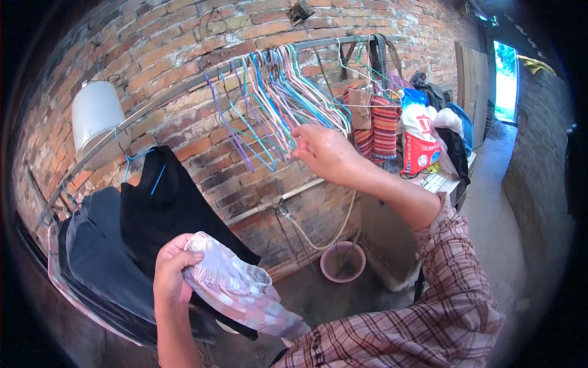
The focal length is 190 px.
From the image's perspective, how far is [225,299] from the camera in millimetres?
233

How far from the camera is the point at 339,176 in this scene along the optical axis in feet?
0.89

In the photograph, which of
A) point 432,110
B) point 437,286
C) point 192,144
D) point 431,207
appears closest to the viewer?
point 437,286

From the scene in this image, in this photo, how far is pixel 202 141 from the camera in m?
0.73

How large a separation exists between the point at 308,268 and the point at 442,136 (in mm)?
1336

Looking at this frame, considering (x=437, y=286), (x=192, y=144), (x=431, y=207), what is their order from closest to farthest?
1. (x=437, y=286)
2. (x=431, y=207)
3. (x=192, y=144)

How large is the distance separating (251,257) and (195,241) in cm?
82.8

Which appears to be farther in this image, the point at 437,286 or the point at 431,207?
the point at 431,207

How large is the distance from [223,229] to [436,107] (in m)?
1.58

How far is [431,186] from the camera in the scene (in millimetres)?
699

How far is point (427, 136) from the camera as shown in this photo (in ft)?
2.30

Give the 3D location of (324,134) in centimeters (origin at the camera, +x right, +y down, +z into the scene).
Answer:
(4.8, -5.9, 28.2)

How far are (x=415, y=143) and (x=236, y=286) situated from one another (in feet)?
2.94

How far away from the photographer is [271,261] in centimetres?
125.2

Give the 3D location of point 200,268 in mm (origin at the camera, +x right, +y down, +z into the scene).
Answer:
(-126, 131, 214)

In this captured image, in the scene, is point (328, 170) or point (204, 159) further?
point (204, 159)

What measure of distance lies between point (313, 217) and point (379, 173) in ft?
3.27

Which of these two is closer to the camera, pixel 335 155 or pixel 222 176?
pixel 335 155

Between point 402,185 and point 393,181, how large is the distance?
0.064ft

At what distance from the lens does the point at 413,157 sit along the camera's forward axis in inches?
30.24

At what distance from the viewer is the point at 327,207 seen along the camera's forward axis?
48.85 inches

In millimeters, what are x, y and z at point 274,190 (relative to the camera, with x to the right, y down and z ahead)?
(-91, 90, 962)

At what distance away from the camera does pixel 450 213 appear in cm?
25.0
